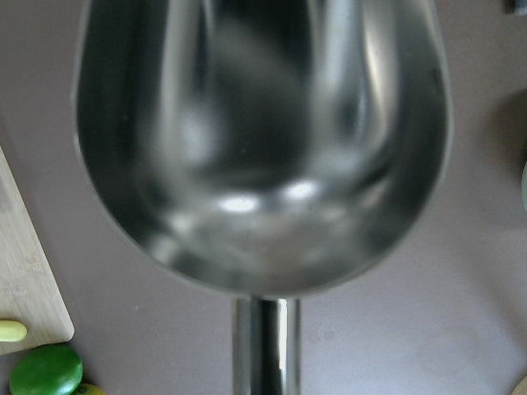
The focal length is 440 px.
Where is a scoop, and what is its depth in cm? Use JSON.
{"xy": [264, 122], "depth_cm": 14.7}
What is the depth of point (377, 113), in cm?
15.2
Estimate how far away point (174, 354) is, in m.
0.452
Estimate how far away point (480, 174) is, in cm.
40.0
